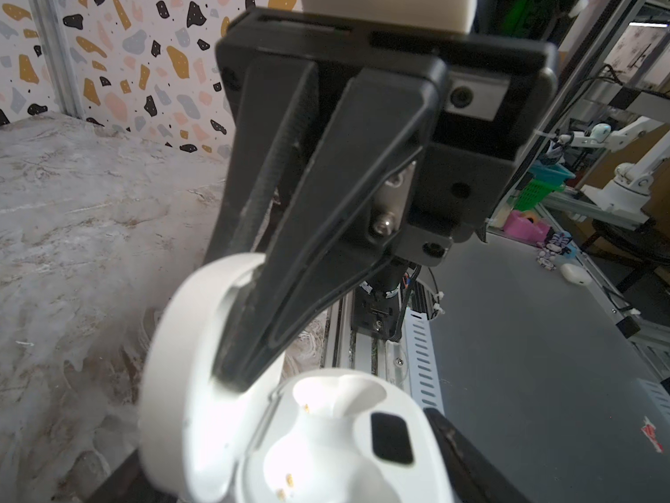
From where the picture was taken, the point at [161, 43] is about 60.6 cm away.
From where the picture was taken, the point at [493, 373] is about 44.1 cm away.
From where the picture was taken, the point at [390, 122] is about 7.6 cm away.
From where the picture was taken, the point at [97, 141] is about 58.2 cm away.
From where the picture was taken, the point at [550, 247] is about 76.8 cm away.
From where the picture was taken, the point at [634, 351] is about 58.5 cm away.
